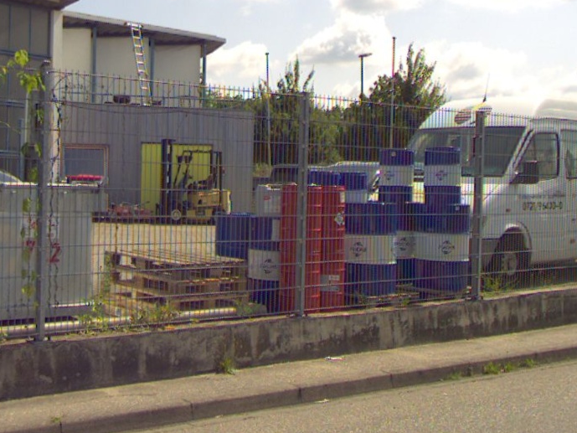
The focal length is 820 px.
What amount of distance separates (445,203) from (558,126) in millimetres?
1838

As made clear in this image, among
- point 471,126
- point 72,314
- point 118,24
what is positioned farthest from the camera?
point 118,24

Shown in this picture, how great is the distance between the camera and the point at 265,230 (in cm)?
813

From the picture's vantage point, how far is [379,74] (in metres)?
36.4

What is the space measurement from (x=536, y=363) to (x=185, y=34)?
75.9ft

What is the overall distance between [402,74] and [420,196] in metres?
27.8

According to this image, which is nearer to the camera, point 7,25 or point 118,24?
point 7,25

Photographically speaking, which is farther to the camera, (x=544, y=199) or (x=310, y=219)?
(x=544, y=199)

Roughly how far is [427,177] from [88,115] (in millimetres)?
17125

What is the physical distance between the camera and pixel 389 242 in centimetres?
960

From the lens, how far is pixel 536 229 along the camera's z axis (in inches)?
450

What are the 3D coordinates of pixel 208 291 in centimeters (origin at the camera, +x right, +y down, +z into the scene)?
(-76, 67, 769)

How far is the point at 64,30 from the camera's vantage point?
82.5ft

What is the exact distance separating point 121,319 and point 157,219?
53.5ft

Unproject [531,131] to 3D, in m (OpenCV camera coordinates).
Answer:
(2.59, -0.90, 9.72)

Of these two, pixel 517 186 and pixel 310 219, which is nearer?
pixel 310 219

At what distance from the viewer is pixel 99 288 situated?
6.99 metres

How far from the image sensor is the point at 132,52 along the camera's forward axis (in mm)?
27211

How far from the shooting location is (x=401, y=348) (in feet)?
25.0

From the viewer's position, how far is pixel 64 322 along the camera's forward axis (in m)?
5.94

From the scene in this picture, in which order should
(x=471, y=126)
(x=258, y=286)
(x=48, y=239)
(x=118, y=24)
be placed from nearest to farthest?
(x=48, y=239)
(x=258, y=286)
(x=471, y=126)
(x=118, y=24)

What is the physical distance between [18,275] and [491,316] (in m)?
5.12

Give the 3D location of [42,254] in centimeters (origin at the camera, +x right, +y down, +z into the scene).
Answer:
(-198, 30, 644)
